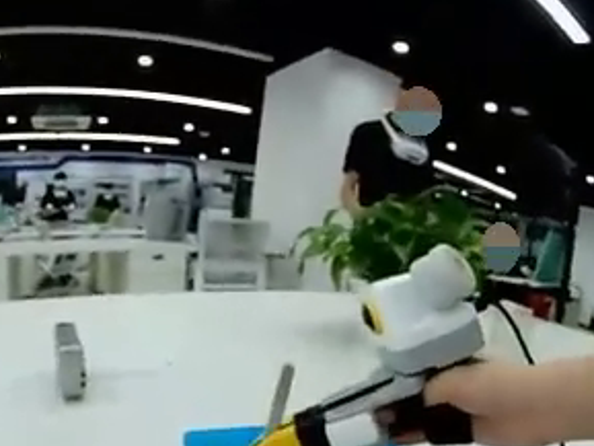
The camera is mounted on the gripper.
### Please tell me the depth of the spot at [9, 48] as seen from the camera. Answer in meters.
3.40 m.

### Please tell me the depth of the spot at [204, 239] as seen from the camera. Answer in meters.
3.00 m.

### Please tell me the depth of the spot at [151, 266] as seen from the camera. Answer in meters.
2.74 m.

### Please tell me the depth of the spot at [473, 282] as seen from the camera. Answer in meters.
0.26 m.

### Please tell me the depth of the spot at [54, 29] as seen from the camera. Answer in meters.
3.15 m.

### Please tell me the depth of the spot at [459, 344] as seen from the camera. Answer in meters.
0.25 m.

### Where along the depth axis is the spot at [266, 167], counting from the camera? Answer in meters.
4.09 m.

